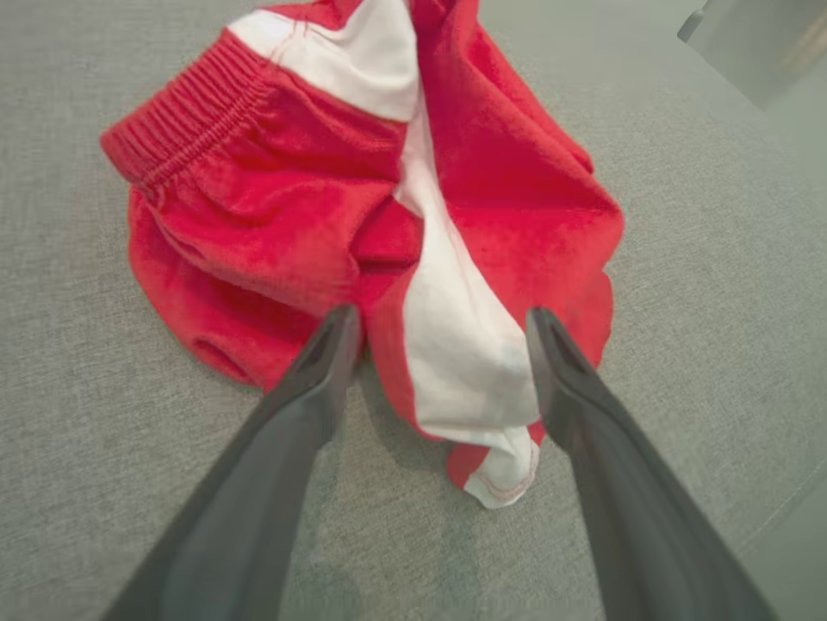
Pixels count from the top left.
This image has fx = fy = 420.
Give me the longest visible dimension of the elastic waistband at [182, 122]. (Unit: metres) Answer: Roughly 0.05 m.
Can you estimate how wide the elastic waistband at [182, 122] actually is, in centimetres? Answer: Around 2 cm across.
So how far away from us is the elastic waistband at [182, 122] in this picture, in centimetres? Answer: I'd estimate 11 cm.
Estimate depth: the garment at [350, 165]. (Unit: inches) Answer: Roughly 5 in.
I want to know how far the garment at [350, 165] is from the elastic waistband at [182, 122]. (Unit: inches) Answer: It comes to 2 in.
